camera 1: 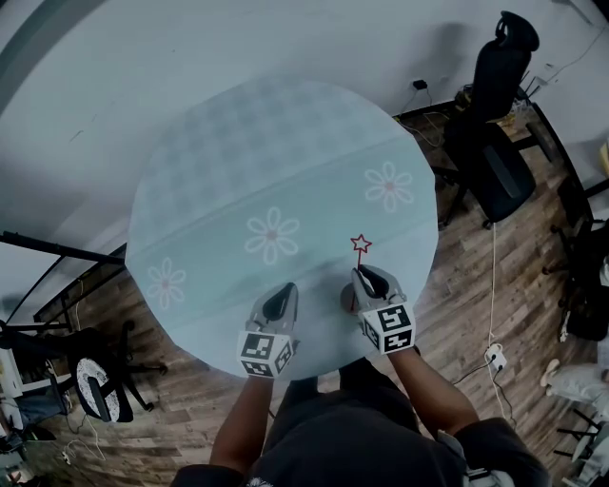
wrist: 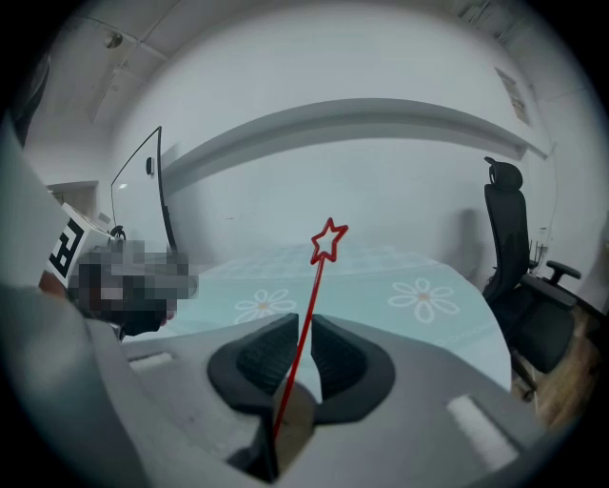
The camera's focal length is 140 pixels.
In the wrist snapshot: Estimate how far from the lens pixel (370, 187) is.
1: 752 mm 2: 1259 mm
1: 752 mm
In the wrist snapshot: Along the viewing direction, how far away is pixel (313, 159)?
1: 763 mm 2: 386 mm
1: 763 mm
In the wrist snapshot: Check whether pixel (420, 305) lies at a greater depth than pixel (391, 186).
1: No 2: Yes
1: No
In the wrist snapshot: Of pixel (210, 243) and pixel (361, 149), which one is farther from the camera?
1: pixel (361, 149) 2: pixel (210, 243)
2: pixel (210, 243)
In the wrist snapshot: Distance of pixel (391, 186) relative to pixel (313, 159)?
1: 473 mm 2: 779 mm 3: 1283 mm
1: 473 mm
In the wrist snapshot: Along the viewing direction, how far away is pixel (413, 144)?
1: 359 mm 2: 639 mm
2: 639 mm
